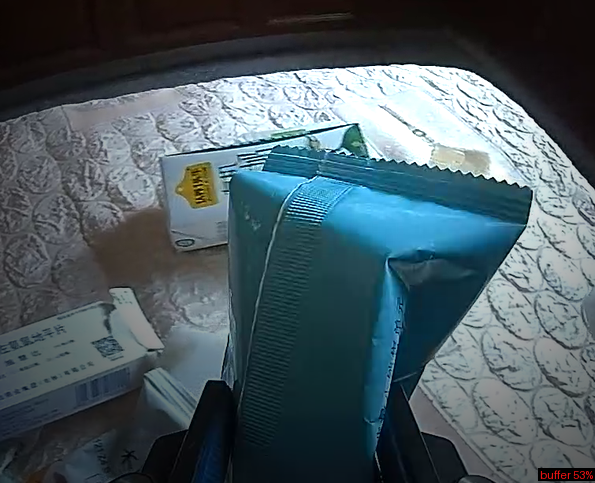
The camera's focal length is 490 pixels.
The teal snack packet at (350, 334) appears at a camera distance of 94 millimetres.
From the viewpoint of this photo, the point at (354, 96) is 404 millimetres away.
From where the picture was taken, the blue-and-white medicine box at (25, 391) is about 175 millimetres away.
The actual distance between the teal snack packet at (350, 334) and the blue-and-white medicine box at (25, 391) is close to 155 millimetres.
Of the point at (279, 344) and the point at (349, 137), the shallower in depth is the point at (279, 344).
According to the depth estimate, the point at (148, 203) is 303 millimetres from the camera.
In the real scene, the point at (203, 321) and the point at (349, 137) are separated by 134 millimetres, point to point.
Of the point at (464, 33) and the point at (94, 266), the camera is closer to the point at (94, 266).
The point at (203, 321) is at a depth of 253 millimetres.
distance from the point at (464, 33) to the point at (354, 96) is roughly 1464 millimetres
